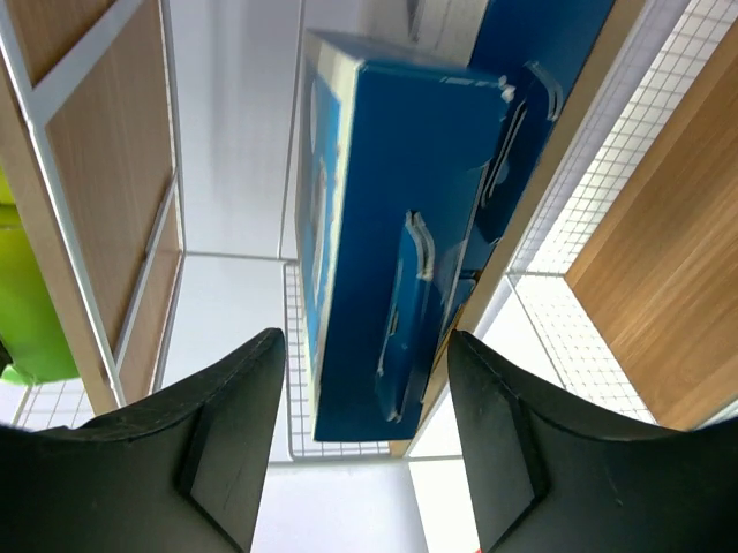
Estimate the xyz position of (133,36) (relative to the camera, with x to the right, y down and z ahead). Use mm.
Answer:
(-112, -115, 216)

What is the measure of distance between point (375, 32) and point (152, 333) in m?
0.23

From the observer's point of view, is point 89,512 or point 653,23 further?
point 653,23

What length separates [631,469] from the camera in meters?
0.05

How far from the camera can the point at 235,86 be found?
376 millimetres

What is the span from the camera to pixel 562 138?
0.475ft

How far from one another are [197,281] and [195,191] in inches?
4.15

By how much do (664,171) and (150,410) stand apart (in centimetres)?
43.0

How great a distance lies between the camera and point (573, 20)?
0.386 ft

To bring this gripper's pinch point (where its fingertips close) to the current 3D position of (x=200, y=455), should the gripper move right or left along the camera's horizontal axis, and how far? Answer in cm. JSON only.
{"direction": "left", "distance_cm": 2.6}

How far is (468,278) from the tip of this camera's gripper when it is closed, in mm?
60

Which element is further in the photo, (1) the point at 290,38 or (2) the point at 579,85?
(1) the point at 290,38

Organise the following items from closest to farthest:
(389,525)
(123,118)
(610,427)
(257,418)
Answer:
(610,427)
(257,418)
(123,118)
(389,525)

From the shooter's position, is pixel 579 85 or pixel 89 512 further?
pixel 579 85

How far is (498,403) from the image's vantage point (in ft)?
0.29

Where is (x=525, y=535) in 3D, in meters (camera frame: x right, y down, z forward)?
(0.026, 0.044, 0.075)

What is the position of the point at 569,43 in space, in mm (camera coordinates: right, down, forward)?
(55, -63, 122)

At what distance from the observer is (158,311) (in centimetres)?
32.1

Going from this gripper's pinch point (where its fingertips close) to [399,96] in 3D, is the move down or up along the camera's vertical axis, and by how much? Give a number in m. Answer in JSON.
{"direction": "up", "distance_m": 0.054}

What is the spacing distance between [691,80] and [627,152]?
6.8 cm

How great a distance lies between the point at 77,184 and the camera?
157 mm

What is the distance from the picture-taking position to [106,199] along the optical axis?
192mm

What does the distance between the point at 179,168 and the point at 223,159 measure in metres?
0.08

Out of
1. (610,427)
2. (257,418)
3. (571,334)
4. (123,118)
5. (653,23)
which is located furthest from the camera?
(571,334)

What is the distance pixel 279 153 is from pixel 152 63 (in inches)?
6.67

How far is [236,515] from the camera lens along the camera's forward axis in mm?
100

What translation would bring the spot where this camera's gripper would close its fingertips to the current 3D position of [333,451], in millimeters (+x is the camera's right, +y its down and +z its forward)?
(-19, 100, 156)
